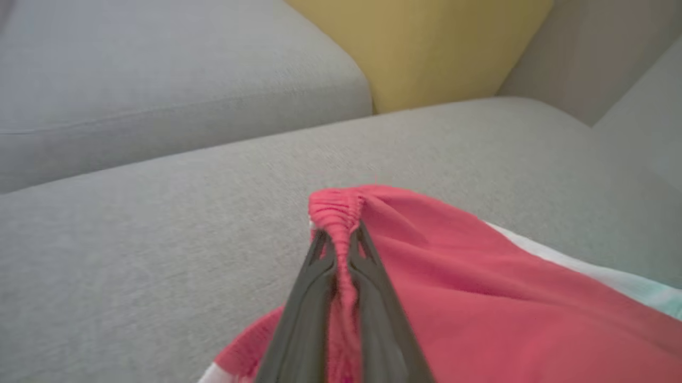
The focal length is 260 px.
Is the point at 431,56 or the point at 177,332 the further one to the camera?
the point at 431,56

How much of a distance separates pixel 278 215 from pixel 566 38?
654 mm

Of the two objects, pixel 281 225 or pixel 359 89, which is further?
pixel 359 89

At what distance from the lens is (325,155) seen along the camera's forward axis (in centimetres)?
24.4

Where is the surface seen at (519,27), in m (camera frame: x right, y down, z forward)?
(0.337, -0.329, 0.471)

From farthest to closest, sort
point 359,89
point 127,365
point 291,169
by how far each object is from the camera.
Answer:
point 359,89, point 291,169, point 127,365

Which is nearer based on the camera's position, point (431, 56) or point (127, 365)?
point (127, 365)

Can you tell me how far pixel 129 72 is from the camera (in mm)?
314

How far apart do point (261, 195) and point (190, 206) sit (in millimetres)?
49

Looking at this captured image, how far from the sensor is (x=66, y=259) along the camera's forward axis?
0.15 metres

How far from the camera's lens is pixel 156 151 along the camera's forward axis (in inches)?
12.77

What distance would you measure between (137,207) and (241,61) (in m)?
0.29

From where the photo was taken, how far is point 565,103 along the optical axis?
20.58 inches

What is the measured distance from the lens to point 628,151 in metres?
0.38

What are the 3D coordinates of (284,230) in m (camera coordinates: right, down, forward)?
(-0.038, 0.019, 0.179)

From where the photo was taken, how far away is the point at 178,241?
16.3 centimetres

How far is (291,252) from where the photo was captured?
0.17 meters

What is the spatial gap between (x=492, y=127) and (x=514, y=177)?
0.346ft

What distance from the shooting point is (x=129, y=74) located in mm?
313

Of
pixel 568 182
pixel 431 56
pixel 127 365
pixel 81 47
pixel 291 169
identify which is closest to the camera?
pixel 127 365

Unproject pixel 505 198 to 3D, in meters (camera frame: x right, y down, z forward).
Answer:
(0.154, -0.003, 0.239)

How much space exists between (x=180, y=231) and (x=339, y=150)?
0.15 meters

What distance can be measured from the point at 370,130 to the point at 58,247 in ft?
0.87
